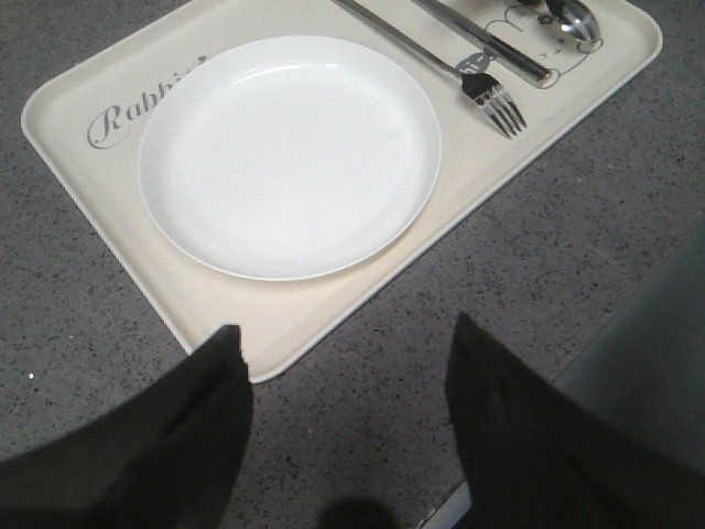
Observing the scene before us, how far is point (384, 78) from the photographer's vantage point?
0.361 meters

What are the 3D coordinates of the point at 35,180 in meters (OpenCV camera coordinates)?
(-0.205, -0.039, 0.352)

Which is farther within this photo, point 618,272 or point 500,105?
point 500,105

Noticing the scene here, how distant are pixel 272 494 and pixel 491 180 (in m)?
0.213

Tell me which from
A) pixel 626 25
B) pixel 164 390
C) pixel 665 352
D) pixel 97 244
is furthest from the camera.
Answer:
pixel 626 25

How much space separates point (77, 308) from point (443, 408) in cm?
20.9

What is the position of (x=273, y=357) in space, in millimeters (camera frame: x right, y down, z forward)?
(-42, 62, 286)

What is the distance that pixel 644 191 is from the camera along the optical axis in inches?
12.82

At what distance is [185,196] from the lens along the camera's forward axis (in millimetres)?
335

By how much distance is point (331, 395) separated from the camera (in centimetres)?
27.6

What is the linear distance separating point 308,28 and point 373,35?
0.050 m

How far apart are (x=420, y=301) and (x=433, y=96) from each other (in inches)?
5.86

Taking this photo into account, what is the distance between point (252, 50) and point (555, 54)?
0.691 feet

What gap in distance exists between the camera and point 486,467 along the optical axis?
9.8cm

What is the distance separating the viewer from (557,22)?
0.379 m

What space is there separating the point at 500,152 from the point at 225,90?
0.620 ft

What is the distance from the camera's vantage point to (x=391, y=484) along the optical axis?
255 millimetres

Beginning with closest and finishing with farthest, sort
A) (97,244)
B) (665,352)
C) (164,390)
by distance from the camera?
(164,390) → (665,352) → (97,244)

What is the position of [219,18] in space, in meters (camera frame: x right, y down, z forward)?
(-0.102, -0.169, 0.415)

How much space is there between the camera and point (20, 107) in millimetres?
383

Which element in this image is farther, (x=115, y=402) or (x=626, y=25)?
(x=626, y=25)

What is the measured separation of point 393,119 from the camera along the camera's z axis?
1.161 feet

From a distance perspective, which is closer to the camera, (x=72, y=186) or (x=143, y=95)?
(x=72, y=186)
